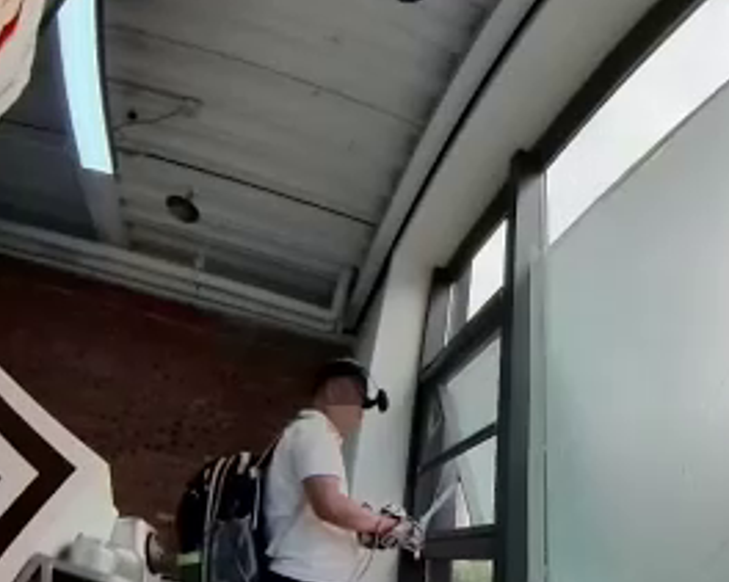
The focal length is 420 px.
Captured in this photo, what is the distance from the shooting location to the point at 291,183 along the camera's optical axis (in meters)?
2.525

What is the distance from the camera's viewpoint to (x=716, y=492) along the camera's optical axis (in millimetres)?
431

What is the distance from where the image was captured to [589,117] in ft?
4.387

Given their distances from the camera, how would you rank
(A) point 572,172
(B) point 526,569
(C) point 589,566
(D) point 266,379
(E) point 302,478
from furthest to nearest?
(D) point 266,379
(A) point 572,172
(E) point 302,478
(B) point 526,569
(C) point 589,566

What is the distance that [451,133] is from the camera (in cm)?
179.6

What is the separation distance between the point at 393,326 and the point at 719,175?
5.463 feet

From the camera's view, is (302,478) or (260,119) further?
(260,119)

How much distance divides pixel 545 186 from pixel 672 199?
2.601ft

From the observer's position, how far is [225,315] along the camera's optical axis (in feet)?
10.297

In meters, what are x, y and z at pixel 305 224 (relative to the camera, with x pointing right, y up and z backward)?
(-0.369, 0.406, -2.793)

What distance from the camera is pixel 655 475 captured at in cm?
57.1

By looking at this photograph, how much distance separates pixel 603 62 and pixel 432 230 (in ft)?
3.707

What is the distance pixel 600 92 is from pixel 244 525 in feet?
5.808

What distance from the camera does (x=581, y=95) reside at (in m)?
1.366

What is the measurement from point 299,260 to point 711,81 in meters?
2.642

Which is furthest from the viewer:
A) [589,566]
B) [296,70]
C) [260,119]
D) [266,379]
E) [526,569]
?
[266,379]

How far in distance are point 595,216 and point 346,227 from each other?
1.814 meters

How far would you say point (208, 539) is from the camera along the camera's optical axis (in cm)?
115.8

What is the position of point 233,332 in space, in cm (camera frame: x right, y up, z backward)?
(-91.1, -26.3, -309.2)

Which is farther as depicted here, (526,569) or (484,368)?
(484,368)

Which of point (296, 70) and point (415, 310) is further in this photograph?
point (415, 310)

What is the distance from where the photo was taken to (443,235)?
218.1 centimetres

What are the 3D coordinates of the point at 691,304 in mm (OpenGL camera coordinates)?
(593, 1, -623)
